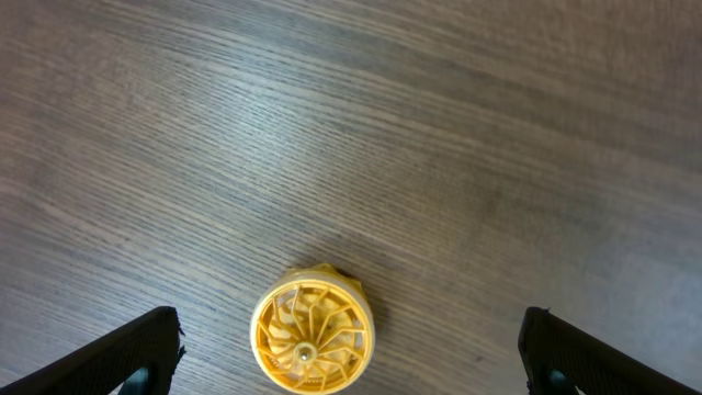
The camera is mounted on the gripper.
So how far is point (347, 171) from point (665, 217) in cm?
14.2 centimeters.

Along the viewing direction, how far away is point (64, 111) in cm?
17.4 centimeters.

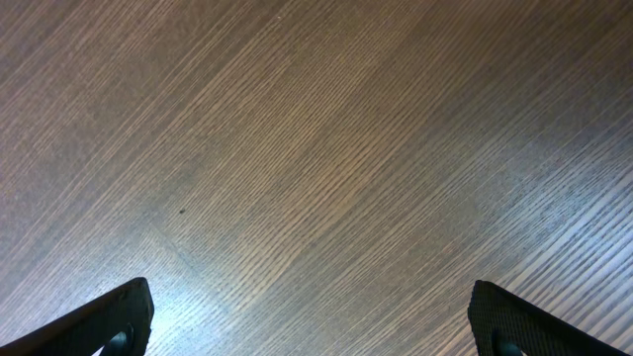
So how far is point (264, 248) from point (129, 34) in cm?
19.8 centimeters.

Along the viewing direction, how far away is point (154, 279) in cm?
25.1 centimeters.

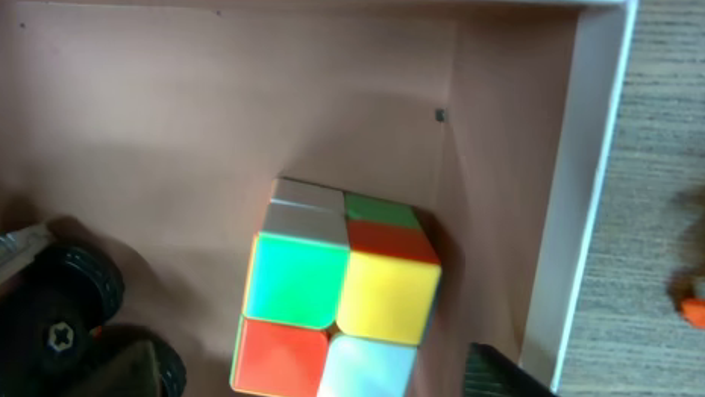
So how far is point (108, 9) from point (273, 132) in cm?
6.6 centimeters.

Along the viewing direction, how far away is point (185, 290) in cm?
18.4 centimeters.

